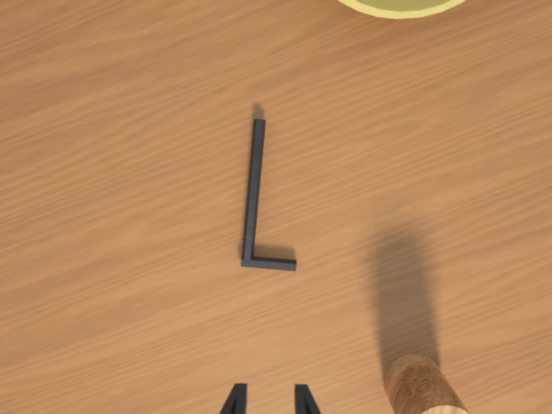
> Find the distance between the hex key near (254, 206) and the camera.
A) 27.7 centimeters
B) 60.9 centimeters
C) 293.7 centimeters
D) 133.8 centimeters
A) 27.7 centimeters
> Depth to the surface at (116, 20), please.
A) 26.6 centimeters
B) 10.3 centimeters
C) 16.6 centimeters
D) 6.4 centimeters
A) 26.6 centimeters
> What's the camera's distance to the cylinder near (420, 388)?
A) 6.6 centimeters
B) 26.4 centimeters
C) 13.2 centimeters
B) 26.4 centimeters
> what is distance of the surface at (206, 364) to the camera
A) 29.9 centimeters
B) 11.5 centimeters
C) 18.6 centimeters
A) 29.9 centimeters
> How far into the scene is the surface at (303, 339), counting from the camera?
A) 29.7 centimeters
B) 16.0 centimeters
A) 29.7 centimeters
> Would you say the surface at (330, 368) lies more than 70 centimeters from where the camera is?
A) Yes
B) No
B) No
